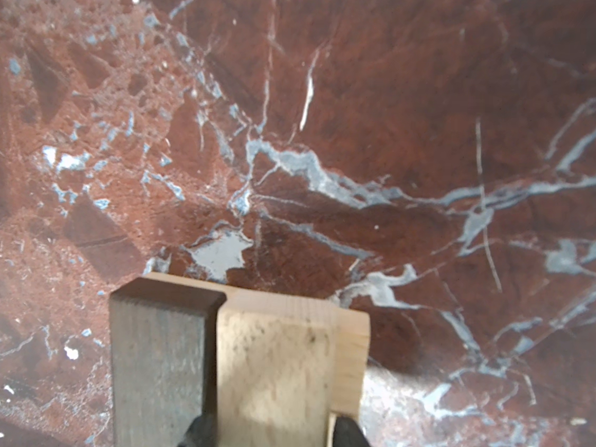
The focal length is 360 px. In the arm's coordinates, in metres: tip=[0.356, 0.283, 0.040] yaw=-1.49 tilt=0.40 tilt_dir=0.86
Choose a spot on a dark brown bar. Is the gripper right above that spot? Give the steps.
Dark brown bar: at (158, 376)
Going straight down, the gripper lands at: (264, 434)
Gap right in the picture ≈ -0.030 m
Gap up in the picture ≈ 0.011 m
Picture right, in the arm's axes = (cos(yaw), sin(yaw)) = (cos(-1.49), sin(-1.49)) = (0.081, -0.997)
Picture up, in the arm's axes = (-sin(yaw), cos(yaw)) = (0.997, 0.081)
Move = gap right × picture right + gap up × picture up = -0.030 × (0.081, -0.997) + 0.011 × (0.997, 0.081) = (0.009, 0.031) m
Goal = tip + move = (0.356, 0.283) + (0.009, 0.031) = (0.365, 0.314) m
Length of the move = √(0.009² + 0.031²) = 0.032 m
Lined up (within 0.02 m)? 0.032 ≥ 0.02, so no
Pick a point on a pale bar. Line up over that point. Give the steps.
Pale bar: at (271, 371)
Going straight down, the gripper lands at: (264, 434)
Gap right in the picture ≈ 0.002 m
Gap up in the picture ≈ 0.018 m
Picture right, in the arm's axes = (cos(yaw), sin(yaw)) = (cos(-1.49), sin(-1.49)) = (0.081, -0.997)
Picture up, in the arm's axes = (-sin(yaw), cos(yaw)) = (0.997, 0.081)
Move = gap right × picture right + gap up × picture up = 0.002 × (0.081, -0.997) + 0.018 × (0.997, 0.081) = (0.018, -0.001) m
Goal = tip + move = (0.356, 0.283) + (0.018, -0.001) = (0.374, 0.282) m
Length of the move = √(0.018² + (-0.001)²) = 0.018 m
Already lined up (within 0.02 m)? 0.018 < 0.02, so yes
